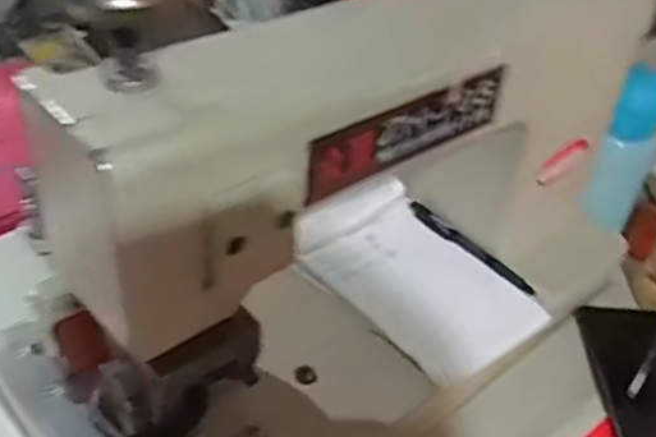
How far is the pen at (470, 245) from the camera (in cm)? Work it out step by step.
Edge pixels: (409, 204), (534, 296)
True size across the view ~ 13.4 cm
Size in the image = sqrt((534 - 409)**2 + (296 - 204)**2) = 155 px
Focal length ~ 770 px
Distance = focal length * true size / size in the image = 770 * 13.4 / 155 = 66.6 cm
